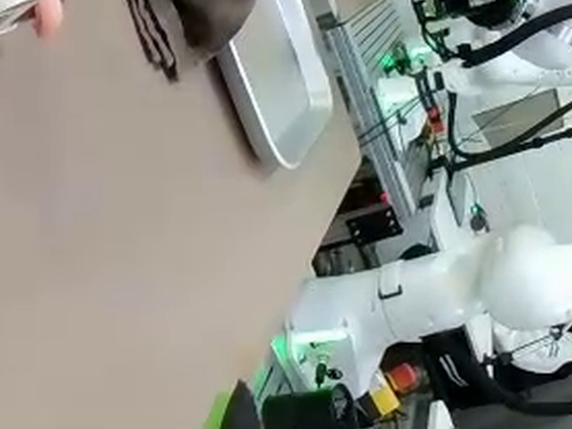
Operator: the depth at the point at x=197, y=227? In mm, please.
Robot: Approximately 609 millimetres
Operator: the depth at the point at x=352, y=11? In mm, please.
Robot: Approximately 2138 millimetres
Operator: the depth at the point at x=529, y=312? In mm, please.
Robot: Approximately 904 millimetres
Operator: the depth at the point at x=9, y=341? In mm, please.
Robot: Approximately 378 millimetres
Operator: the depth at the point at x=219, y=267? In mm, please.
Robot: Approximately 624 millimetres
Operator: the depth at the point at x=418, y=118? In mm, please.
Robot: Approximately 2237 millimetres
